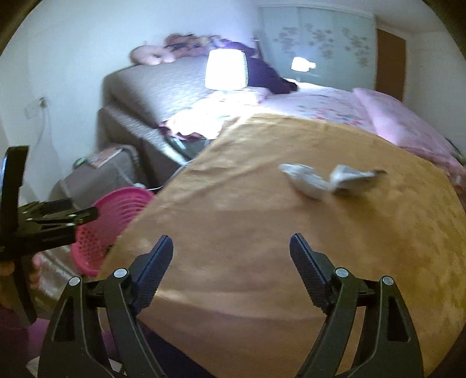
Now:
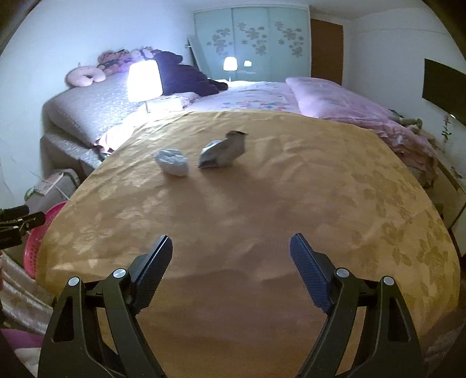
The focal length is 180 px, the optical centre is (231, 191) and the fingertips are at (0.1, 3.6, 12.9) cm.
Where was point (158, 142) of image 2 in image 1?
[268, 147]
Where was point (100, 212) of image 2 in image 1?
[219, 225]
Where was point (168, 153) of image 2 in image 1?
[307, 170]
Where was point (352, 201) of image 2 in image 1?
[437, 248]
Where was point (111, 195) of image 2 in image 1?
[231, 205]
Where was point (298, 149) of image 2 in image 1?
[402, 187]
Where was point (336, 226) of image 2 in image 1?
[428, 270]
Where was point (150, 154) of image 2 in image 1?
[266, 161]
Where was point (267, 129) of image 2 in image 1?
[373, 156]
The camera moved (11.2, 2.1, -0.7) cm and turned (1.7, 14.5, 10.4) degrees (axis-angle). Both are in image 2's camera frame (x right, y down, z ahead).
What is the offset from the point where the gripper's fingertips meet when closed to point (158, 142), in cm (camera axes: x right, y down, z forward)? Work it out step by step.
In image 1: (268, 147)
Lens distortion: too large to triangulate
Depth: about 30.2 cm
Right of the camera: about -13.5 cm
Down from the camera: about -9.0 cm
Offset = (right, down, depth) - fingertips = (-13.5, -9.0, 30.2) - (0.1, 3.6, 12.9) = (-13.6, -12.6, 17.3) cm
Would the fingertips close on that exact spot? no
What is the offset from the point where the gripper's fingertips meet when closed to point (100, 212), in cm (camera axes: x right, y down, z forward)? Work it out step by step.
In image 1: (219, 225)
Lens distortion: too large to triangulate
Depth: about 17.6 cm
Right of the camera: about -16.1 cm
Down from the camera: about 2.6 cm
Offset = (right, down, depth) - fingertips = (-16.1, 2.6, 17.6) - (0.1, 3.6, 12.9) = (-16.2, -1.0, 4.7) cm
Would the fingertips close on that exact spot? no
